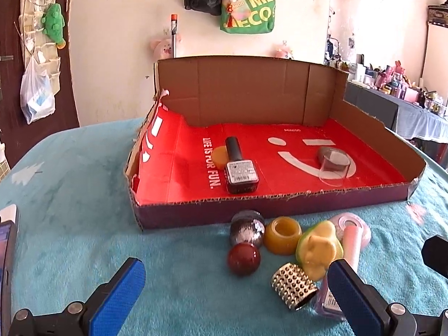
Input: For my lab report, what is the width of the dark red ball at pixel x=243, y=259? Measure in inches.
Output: 1.0 inches.
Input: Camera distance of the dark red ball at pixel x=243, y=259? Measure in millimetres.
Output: 161 millimetres.
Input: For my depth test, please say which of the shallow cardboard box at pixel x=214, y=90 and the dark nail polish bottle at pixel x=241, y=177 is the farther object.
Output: The shallow cardboard box.
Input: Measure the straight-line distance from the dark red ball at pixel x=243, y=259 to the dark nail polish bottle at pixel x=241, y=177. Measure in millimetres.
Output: 100 millimetres.
